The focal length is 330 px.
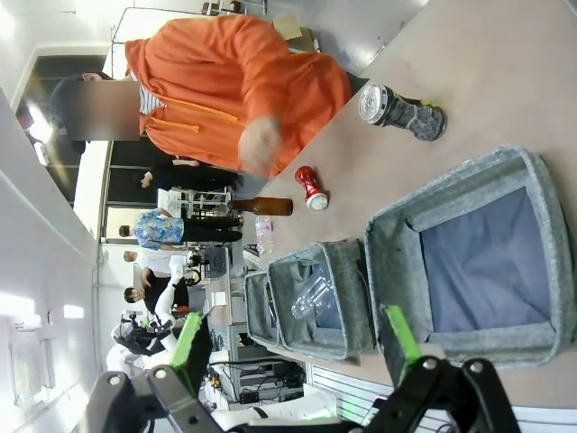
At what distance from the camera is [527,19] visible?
0.904 ft

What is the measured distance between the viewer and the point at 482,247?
1.221ft

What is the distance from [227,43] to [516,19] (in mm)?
645

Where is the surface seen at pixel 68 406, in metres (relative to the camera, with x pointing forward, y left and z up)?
(2.645, 2.477, -2.060)

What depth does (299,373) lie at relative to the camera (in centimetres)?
256.2

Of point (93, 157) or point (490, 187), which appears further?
point (93, 157)

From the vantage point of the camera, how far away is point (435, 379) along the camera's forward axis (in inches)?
3.44

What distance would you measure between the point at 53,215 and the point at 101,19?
326.5 cm

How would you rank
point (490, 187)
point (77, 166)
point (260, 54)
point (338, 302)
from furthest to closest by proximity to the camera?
point (77, 166)
point (260, 54)
point (338, 302)
point (490, 187)

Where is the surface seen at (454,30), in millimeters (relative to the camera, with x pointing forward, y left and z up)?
(396, -258, 300)

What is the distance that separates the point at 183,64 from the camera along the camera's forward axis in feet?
2.503

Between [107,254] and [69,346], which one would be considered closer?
[69,346]

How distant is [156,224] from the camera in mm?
4136

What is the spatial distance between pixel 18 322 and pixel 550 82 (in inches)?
129.53

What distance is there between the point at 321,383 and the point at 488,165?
3.150ft

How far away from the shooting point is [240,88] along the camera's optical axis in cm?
81.6

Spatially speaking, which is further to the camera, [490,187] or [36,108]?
[36,108]

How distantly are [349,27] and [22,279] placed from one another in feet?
11.597

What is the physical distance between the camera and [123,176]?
5689 millimetres

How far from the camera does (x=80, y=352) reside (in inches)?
141.80

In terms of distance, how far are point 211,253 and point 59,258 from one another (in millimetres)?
2261

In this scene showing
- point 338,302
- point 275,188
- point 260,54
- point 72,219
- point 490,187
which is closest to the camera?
point 490,187

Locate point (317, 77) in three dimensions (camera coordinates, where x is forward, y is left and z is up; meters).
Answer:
(0.847, -0.082, 0.411)
